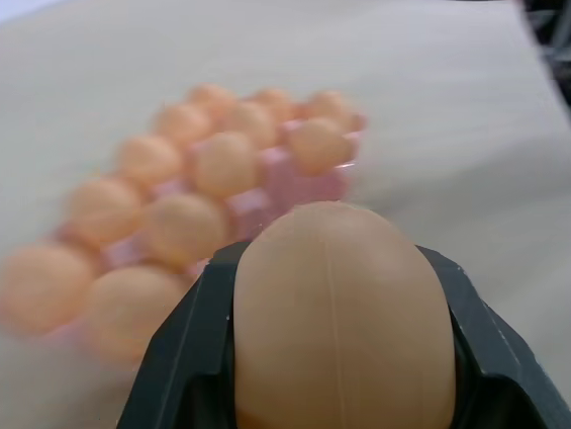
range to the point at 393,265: 0.065 m
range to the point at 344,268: 0.062 m
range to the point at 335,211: 0.072 m
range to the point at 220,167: 0.216 m
